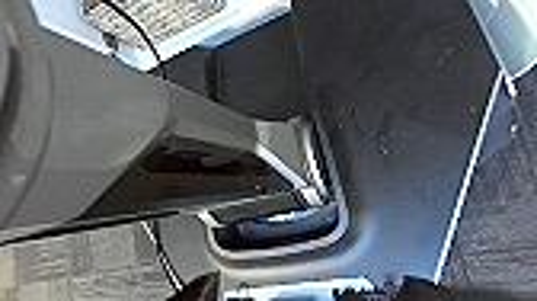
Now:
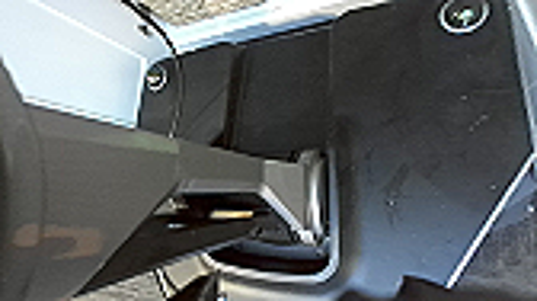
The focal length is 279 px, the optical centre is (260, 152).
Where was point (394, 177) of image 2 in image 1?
[381, 125]
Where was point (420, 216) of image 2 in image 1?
[414, 154]
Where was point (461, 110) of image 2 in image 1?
[426, 49]
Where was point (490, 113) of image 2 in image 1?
[453, 45]
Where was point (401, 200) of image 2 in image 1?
[392, 144]
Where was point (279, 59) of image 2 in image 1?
[249, 50]
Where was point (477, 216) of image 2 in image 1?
[465, 139]
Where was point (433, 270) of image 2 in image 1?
[439, 202]
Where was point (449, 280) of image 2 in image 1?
[455, 206]
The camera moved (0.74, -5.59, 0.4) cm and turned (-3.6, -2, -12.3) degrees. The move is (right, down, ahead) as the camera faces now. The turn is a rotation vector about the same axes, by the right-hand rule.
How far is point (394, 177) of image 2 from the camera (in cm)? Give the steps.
Match in image 1: (381, 125)
Lens distortion: small
With the camera's turn undone = (381, 125) rotated by (3.6, 2, 12.3) degrees = (398, 135)
Shift in y = 135 - 177 = -42 px
Pixels from centre = 135 - 152 = -17 px
Depth = (focal length * move down - pixels from centre * move ahead) / shift = (279 * (-5.59) - (-17) * 0.4) / (-42) = (-1559.61 - (-6.8)) / (-42) = -1552.81 / (-42) = 37.0 cm
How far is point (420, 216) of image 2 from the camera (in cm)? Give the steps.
Match in image 1: (414, 154)
Lens distortion: small
With the camera's turn undone = (414, 154) rotated by (3.6, 2, 12.3) degrees = (424, 171)
Shift in y = 171 - 216 = -45 px
Pixels from centre = 171 - 152 = 19 px
Depth = (focal length * move down - pixels from centre * move ahead) / shift = (279 * (-5.59) - 19 * 0.4) / (-45) = (-1559.61 - 7.6) / (-45) = -1567.21 / (-45) = 34.8 cm
